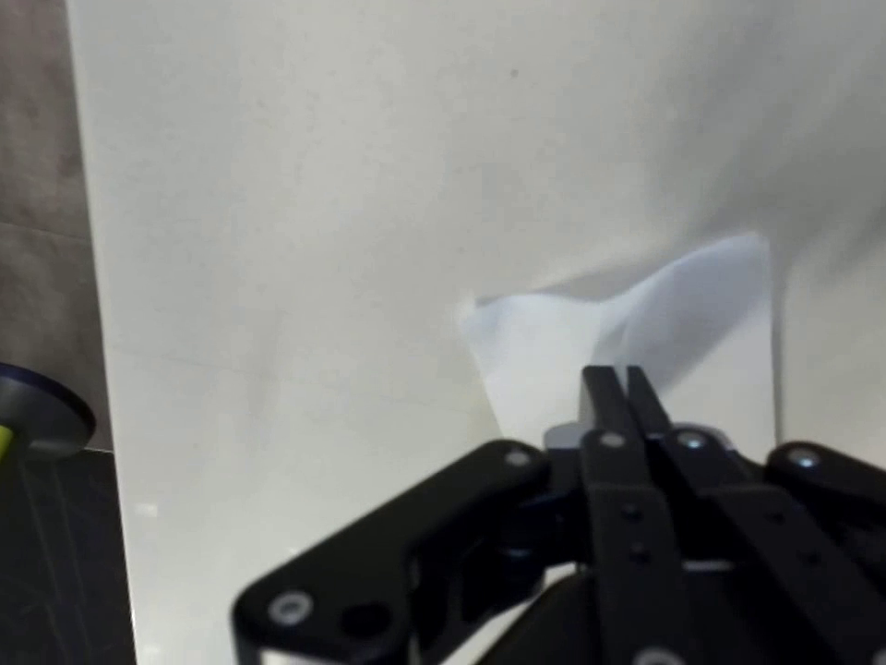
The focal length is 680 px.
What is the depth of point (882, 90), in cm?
13.8
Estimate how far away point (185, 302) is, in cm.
17.8
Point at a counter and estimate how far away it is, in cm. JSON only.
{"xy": [260, 232], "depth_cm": 16.2}
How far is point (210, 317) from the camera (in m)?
0.182
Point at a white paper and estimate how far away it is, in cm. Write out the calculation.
Position in the image: (533, 360)
Edge pixels: (469, 351), (773, 346)
Apparent size = sqrt((773 - 469)^2 + (351 - 346)^2) = 304 px
Real size: about 8.6 cm
Depth = focal length * real size / apparent size = 680 * 8.6 / 304 = 19.2 cm
